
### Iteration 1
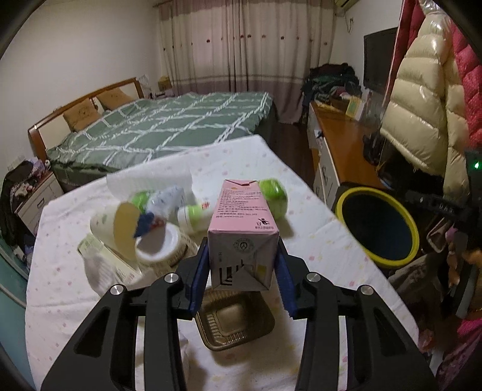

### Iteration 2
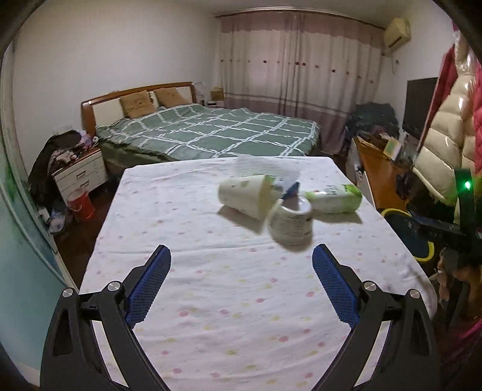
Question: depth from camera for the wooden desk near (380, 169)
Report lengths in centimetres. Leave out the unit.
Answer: 109.5

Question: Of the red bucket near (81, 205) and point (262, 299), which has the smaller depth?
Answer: point (262, 299)

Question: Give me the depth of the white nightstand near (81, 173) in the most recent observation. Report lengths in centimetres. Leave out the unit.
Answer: 130.4

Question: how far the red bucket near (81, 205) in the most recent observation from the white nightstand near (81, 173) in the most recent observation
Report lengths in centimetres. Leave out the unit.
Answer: 34.0

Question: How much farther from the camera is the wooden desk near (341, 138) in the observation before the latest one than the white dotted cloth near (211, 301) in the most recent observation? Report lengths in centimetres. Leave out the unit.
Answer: 75.7

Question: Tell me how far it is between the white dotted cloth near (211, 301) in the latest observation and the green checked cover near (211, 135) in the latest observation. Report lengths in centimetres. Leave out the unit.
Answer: 135.0

